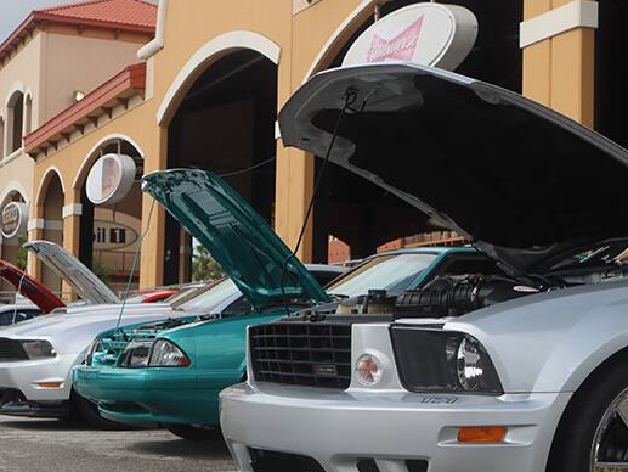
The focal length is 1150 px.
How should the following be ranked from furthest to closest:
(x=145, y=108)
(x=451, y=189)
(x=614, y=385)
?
(x=145, y=108), (x=451, y=189), (x=614, y=385)

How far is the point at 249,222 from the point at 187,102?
1880 cm

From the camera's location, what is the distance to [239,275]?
751 cm

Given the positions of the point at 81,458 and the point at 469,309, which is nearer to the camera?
the point at 469,309

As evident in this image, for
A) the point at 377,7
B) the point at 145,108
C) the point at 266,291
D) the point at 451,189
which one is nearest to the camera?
the point at 451,189

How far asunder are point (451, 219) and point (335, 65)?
11910 mm

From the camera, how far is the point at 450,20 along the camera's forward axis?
13181 mm

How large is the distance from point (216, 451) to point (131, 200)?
1178 inches

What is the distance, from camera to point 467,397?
3822 mm

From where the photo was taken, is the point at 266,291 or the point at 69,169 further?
the point at 69,169

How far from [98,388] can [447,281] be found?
3754mm

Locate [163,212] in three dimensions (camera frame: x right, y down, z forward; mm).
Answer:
(-3176, -499, 24234)

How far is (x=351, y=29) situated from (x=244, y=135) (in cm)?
1296

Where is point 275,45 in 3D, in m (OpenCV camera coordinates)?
(-0.64, -3.11, 18.91)

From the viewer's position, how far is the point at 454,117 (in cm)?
468

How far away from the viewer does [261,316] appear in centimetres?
770

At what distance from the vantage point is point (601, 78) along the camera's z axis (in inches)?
751

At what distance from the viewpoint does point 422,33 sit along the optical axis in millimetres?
13685

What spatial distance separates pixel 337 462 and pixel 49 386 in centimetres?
611

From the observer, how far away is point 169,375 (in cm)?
746

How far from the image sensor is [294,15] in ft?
59.9

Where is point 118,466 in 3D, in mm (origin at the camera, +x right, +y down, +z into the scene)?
(-1249, 1469, 7294)

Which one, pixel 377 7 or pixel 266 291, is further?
pixel 377 7
